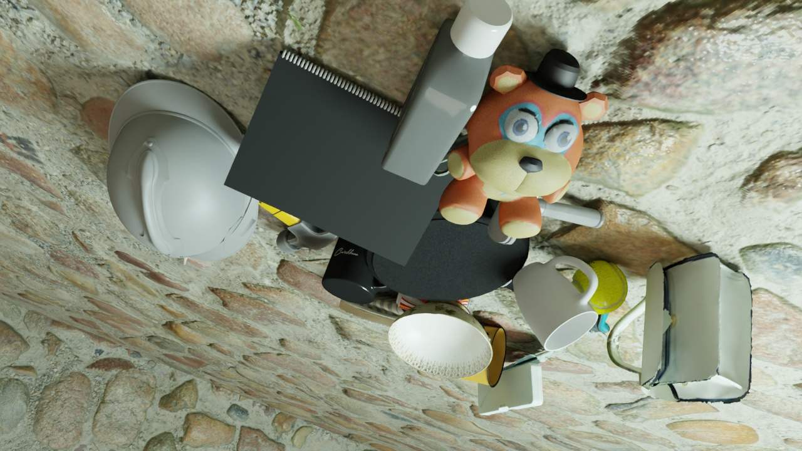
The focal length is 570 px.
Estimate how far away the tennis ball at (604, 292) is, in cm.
69.6
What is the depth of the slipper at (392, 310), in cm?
93.8
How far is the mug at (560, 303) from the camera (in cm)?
66.6
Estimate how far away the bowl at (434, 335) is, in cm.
81.1
